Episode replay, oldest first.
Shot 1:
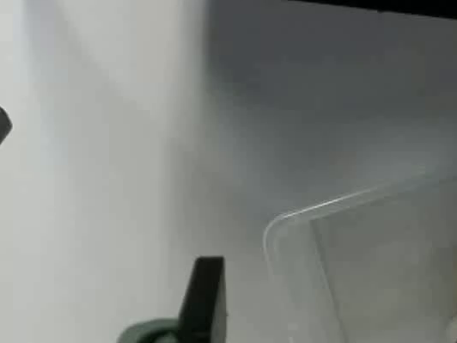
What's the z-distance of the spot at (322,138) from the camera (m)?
Roughly 0.460 metres.

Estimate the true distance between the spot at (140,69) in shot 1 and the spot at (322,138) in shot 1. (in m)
About 0.141 metres apart.

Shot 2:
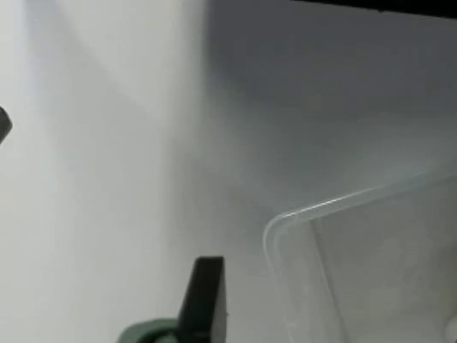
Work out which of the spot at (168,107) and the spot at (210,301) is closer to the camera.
The spot at (210,301) is closer.

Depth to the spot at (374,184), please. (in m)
Roughly 0.461 metres from the viewpoint.

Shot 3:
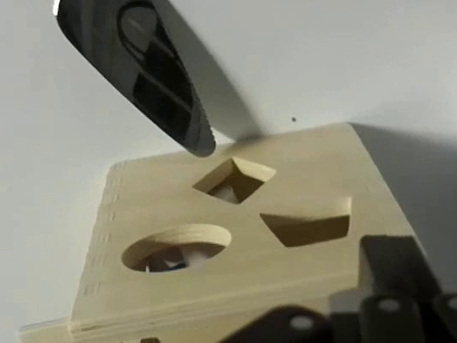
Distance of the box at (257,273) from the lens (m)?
Roughly 0.243 metres.

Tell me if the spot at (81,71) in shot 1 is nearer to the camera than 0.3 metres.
no

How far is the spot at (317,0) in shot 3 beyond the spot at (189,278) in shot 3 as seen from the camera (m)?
Roughly 0.079 metres.

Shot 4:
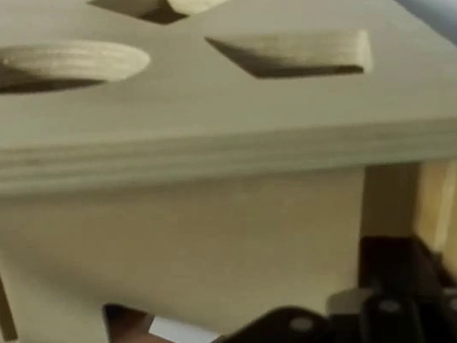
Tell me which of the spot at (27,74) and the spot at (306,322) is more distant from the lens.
It would be the spot at (27,74).

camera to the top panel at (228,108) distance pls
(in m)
0.120 metres, roughly.

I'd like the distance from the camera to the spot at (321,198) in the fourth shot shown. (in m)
About 0.129 metres.

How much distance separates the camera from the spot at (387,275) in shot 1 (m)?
Estimated at 0.470 metres.

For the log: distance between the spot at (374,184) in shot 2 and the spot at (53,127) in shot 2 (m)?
Straight line: 0.241 metres.

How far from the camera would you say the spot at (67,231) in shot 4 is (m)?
0.126 metres or so.

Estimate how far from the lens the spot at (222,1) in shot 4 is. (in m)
0.200 metres or so.

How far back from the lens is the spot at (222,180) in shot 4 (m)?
Depth: 0.123 metres.

